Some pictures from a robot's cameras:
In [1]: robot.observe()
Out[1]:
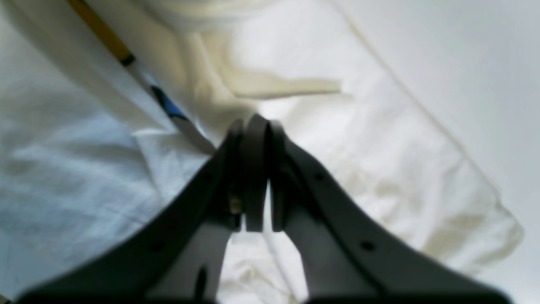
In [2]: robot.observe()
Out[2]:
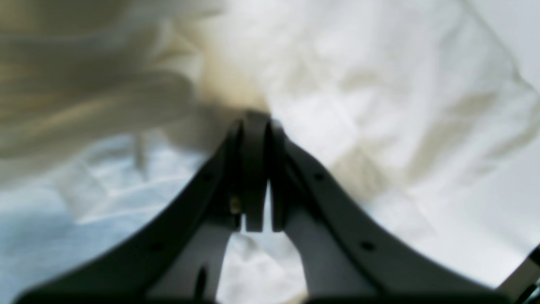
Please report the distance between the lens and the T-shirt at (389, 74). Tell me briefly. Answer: It's about 152 millimeters away.
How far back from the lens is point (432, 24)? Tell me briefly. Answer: About 146 millimeters.
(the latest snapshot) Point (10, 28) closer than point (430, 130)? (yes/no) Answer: Yes
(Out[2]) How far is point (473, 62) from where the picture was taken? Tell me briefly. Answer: Approximately 164 millimeters.
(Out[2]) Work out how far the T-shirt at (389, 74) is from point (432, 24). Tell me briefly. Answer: Straight line: 34 millimeters.
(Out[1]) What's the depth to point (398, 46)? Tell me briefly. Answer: Close to 145 millimeters.
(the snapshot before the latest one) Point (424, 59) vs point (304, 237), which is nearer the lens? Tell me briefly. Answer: Point (304, 237) is the nearer one.
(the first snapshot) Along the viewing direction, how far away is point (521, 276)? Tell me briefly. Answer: Point (521, 276) sits about 240 millimeters away.
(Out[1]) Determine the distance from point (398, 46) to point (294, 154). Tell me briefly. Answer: Somewhere around 100 millimeters.
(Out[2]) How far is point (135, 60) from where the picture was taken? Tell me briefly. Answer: Roughly 115 millimeters.
